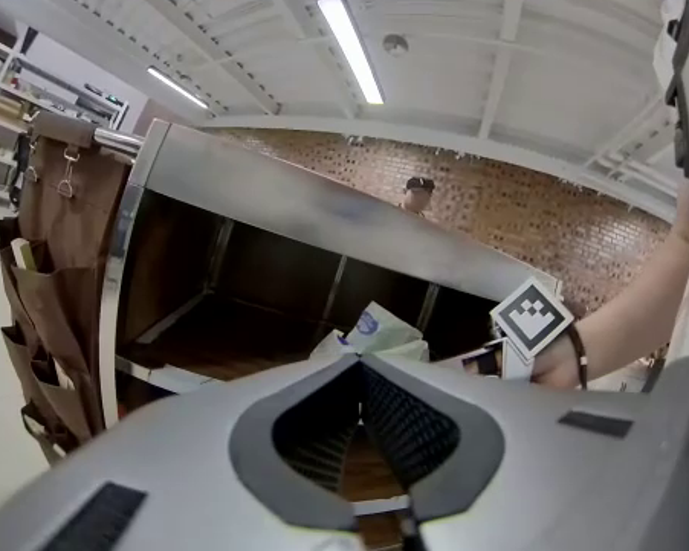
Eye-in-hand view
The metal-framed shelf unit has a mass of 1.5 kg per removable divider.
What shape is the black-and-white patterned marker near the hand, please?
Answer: A square, tilted like a diamond
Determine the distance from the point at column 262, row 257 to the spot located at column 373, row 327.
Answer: Approximately 0.456 m.
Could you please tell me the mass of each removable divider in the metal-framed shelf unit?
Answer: 1.5 kg
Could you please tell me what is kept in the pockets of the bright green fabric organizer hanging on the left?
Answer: The hanging fabric organizer on the left is actually brown, not bright green, and its pockets hold a few items that are hard to identify.
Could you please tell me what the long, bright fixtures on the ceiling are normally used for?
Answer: They are normally used to light up the room.
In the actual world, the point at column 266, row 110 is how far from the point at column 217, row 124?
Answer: About 0.860 m apart.
